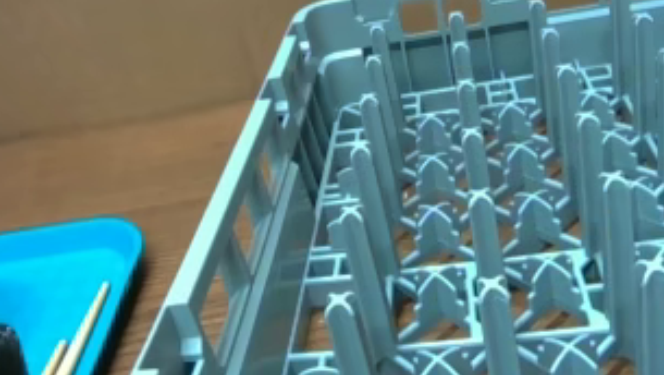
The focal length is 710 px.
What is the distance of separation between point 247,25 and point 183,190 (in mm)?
165

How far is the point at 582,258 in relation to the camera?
34.5 centimetres

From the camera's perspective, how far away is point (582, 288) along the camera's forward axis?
32.5 cm

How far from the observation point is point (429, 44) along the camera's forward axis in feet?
1.687

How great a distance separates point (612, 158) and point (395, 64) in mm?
193

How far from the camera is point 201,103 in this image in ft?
2.138

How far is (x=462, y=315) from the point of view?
0.331 m

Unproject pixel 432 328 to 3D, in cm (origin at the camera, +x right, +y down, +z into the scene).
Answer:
(4.7, 6.5, 33.7)

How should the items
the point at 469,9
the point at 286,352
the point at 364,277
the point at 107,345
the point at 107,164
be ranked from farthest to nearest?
the point at 107,164 → the point at 469,9 → the point at 107,345 → the point at 286,352 → the point at 364,277

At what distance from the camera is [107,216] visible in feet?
1.717

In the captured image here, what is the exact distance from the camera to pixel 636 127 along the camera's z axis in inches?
16.98

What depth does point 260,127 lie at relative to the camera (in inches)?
14.04

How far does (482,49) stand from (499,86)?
0.099 feet

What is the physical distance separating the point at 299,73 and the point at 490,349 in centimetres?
26.7

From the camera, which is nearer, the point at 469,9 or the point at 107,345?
the point at 107,345

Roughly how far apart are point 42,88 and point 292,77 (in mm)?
327

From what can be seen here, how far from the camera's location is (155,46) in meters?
0.623

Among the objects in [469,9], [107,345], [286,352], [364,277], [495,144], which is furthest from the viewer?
[469,9]

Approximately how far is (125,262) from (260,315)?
0.574ft

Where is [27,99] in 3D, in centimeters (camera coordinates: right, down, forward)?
(-28.4, -8.3, 66.4)

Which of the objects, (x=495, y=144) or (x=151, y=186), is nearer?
(x=495, y=144)

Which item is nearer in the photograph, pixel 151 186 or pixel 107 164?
pixel 151 186

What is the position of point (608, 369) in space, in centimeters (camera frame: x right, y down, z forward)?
(11.4, 7.4, 29.6)
